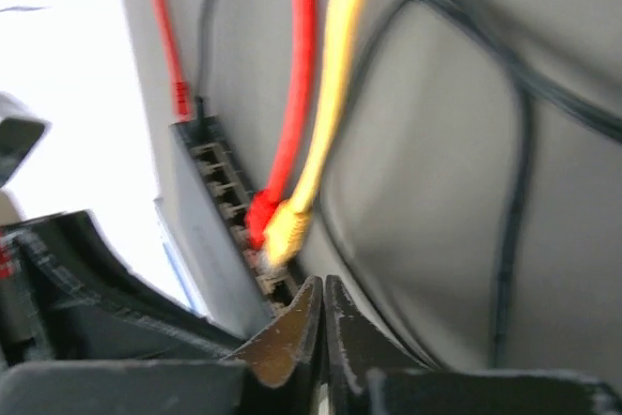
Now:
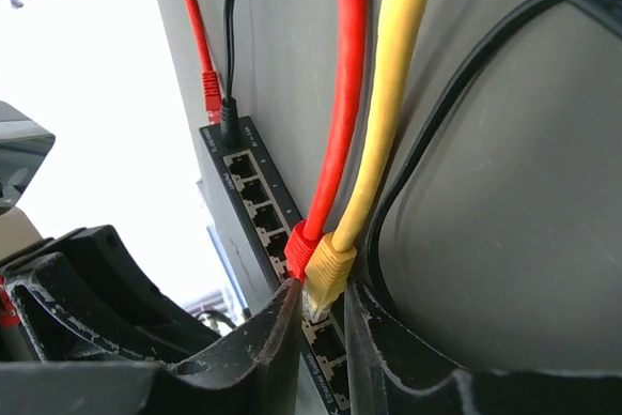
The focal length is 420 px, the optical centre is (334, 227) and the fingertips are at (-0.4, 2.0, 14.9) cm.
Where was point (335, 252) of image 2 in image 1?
[294, 214]
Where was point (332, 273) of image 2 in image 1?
[291, 232]
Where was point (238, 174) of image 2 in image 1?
[206, 161]
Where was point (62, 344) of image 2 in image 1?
[48, 297]
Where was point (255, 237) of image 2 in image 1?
[220, 212]
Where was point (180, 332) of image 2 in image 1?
[149, 298]
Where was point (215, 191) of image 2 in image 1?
[182, 181]
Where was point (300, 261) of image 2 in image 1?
[261, 224]
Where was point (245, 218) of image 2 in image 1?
[210, 197]
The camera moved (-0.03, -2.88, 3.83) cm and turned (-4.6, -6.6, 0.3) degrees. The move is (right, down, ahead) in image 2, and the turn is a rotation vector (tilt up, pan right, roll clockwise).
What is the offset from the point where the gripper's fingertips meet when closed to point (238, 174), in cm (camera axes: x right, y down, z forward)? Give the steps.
Match in image 1: (206, 161)
Lens distortion: small
With the camera's turn undone = (206, 161) rotated by (4.6, 6.6, -0.3) degrees = (255, 129)
Shift in y = 129 - 174 = -45 px
Pixels from centre = 129 - 227 = -98 px
Depth = (focal length * move down - pixels from centre * move ahead) / shift = (420 * (-2.88) - (-98) * 3.83) / (-45) = (-1209.6 - (-375.34)) / (-45) = -834.26 / (-45) = 18.5 cm
Right of the camera = (x - centre x) * depth / focal length = (238 - 334) * 18.5 / 420 = -4.2 cm
Down from the camera = (y - centre y) * depth / focal length = (174 - 227) * 18.5 / 420 = -2.3 cm
From the fingertips = (right, down, depth) - fingertips = (-4.2, -2.3, 18.5) - (-0.4, 2.0, 14.9) = (-3.8, -4.3, 3.6) cm
Between the fingers? no
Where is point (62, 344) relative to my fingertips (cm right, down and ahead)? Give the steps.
Match in image 1: (48, 297)
Lens distortion: small
With the camera's turn undone = (48, 297) rotated by (4.6, 6.6, -0.3) degrees = (117, 260)
Shift in y = 260 - 344 = -84 px
Pixels from centre = 260 - 227 = 33 px
Depth = (focal length * move down - pixels from centre * move ahead) / shift = (420 * (-2.88) - 33 * 3.83) / (-84) = (-1209.6 - 126.39) / (-84) = -1335.99 / (-84) = 15.9 cm
Right of the camera = (x - centre x) * depth / focal length = (62 - 334) * 15.9 / 420 = -10.3 cm
Down from the camera = (y - centre y) * depth / focal length = (344 - 227) * 15.9 / 420 = 4.4 cm
From the fingertips = (right, down, depth) - fingertips = (-10.3, 4.4, 15.9) - (-0.4, 2.0, 14.9) = (-9.9, 2.4, 1.0) cm
Between the fingers? no
